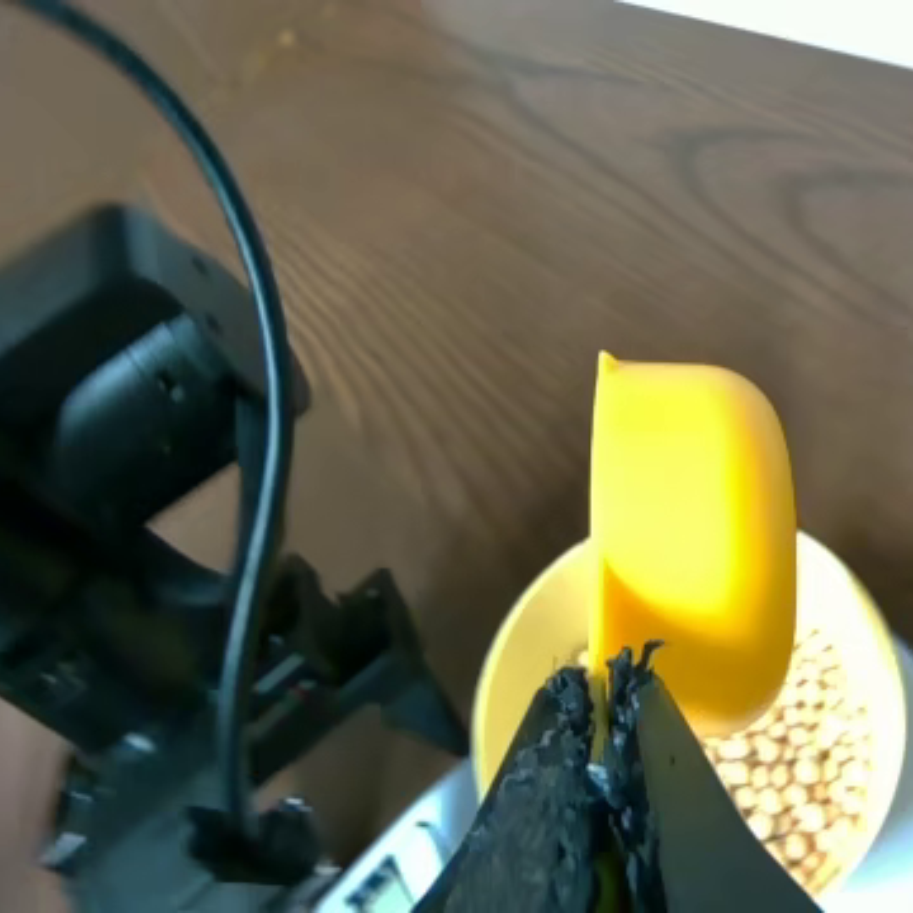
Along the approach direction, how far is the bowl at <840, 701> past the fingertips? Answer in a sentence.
Along where the gripper points, the separation between its tips and the bowl at <840, 701> is 0.111m.

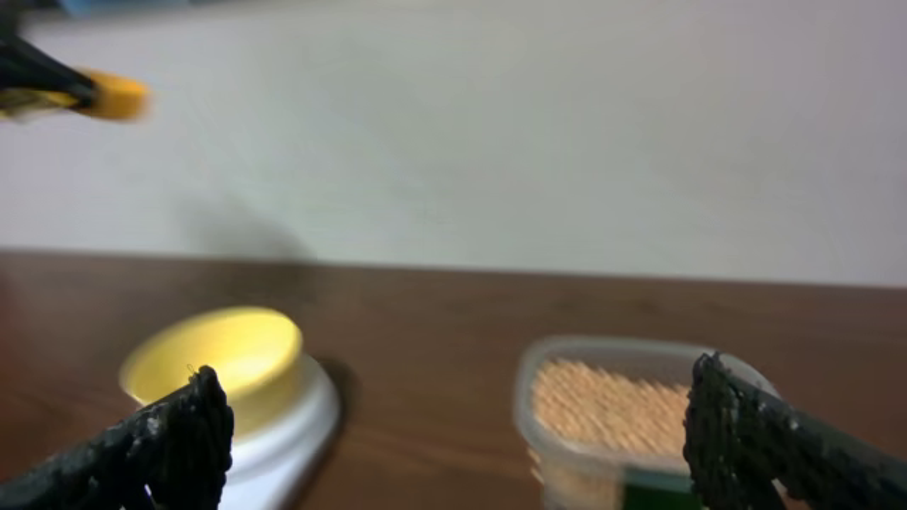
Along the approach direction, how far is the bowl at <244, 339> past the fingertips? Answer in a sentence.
Along where the gripper points, the separation between its tips and the bowl at <244, 339> is 0.250m.

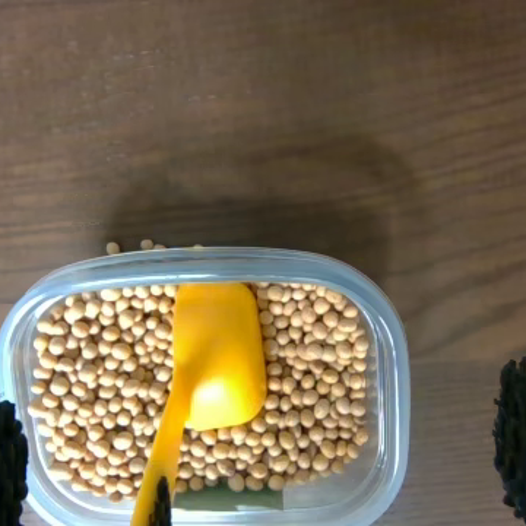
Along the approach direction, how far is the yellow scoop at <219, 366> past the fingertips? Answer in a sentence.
Along where the gripper points, the separation between its tips and the yellow scoop at <219, 366> is 0.077m.

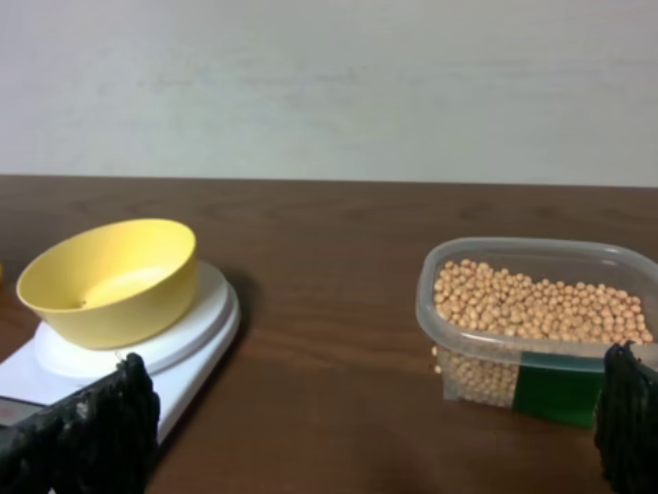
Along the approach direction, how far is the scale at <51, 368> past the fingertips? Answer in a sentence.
Along where the gripper points, the separation between its tips and the scale at <51, 368> is 0.171m.

